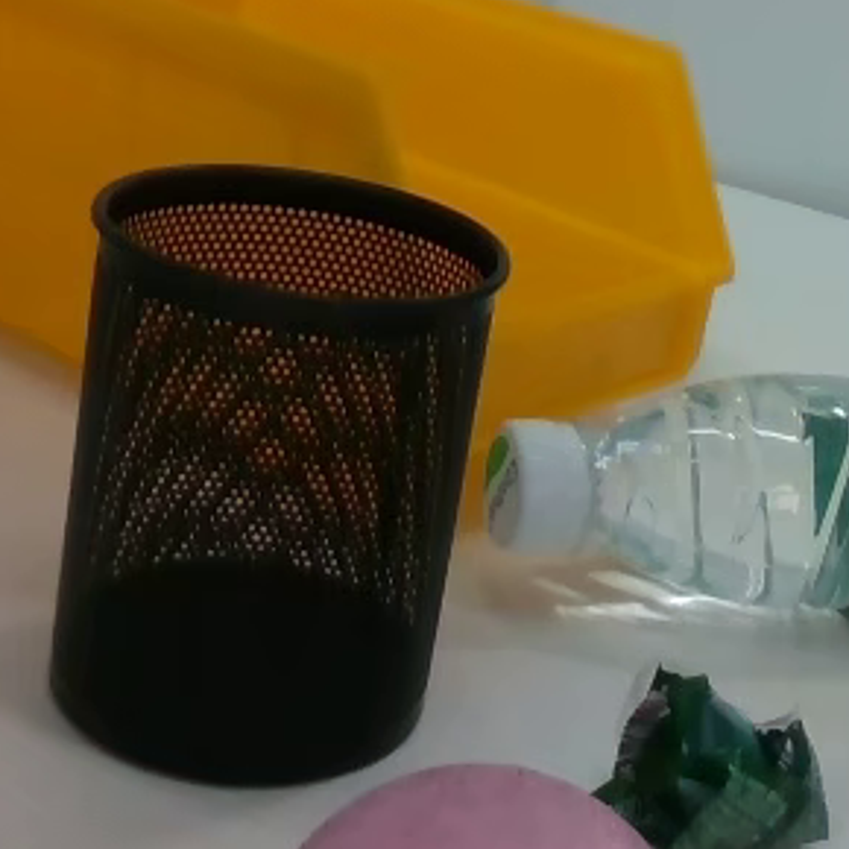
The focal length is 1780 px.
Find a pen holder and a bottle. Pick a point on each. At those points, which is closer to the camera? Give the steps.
Pen holder: pixel (291, 320), depth ~ 32.6 cm
Bottle: pixel (765, 493), depth ~ 44.3 cm
Comparison: 32.6 < 44.3
Closer to the camera: pen holder
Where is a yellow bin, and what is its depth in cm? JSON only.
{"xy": [115, 48], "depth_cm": 48.6}
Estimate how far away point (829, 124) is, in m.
0.89
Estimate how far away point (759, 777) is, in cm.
34.8
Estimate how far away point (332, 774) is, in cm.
36.3
